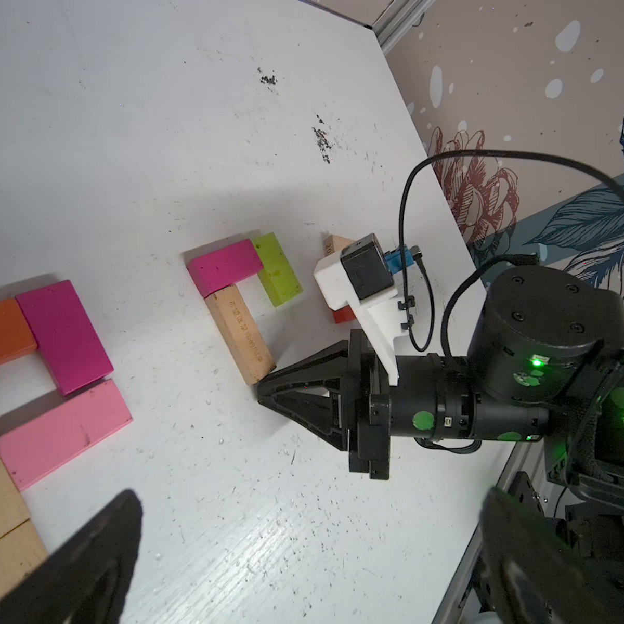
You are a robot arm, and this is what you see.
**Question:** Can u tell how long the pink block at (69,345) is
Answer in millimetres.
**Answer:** 59 mm.

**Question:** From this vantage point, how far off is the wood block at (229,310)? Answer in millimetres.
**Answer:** 281 mm.

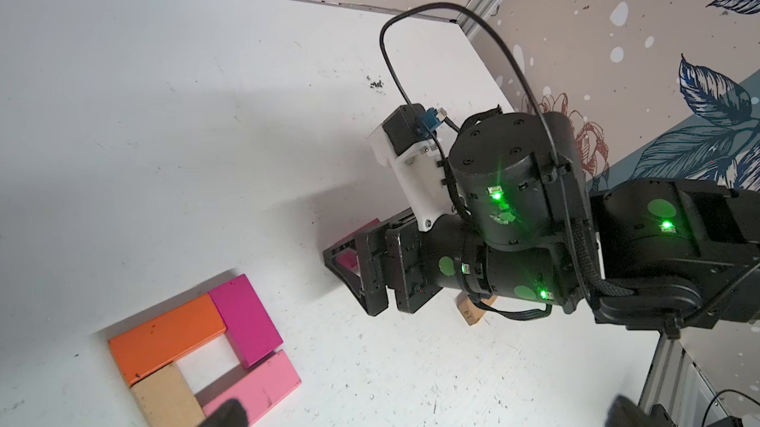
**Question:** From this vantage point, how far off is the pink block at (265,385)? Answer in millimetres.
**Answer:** 262 mm.

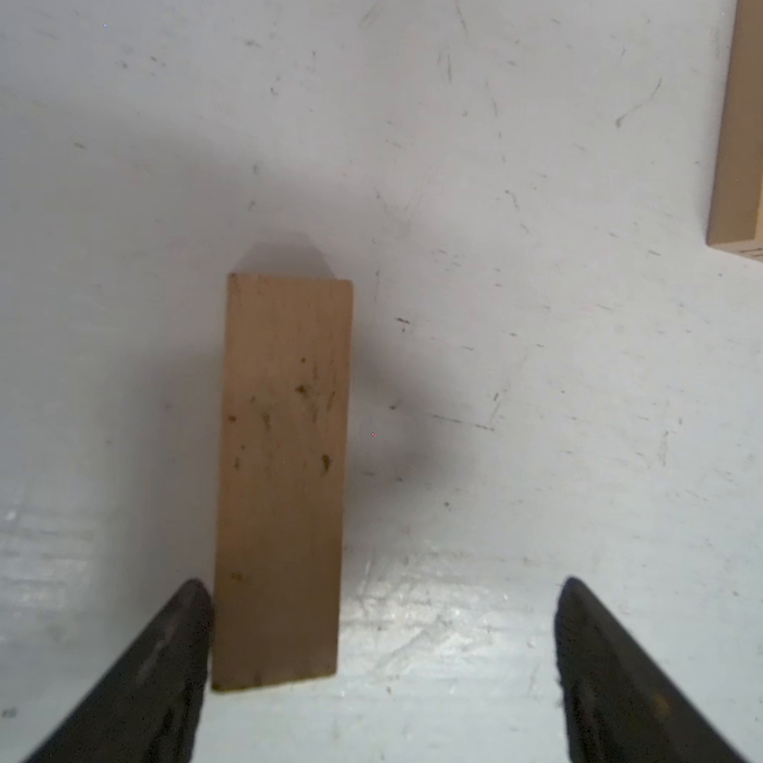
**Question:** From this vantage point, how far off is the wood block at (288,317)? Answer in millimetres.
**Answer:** 97 mm.

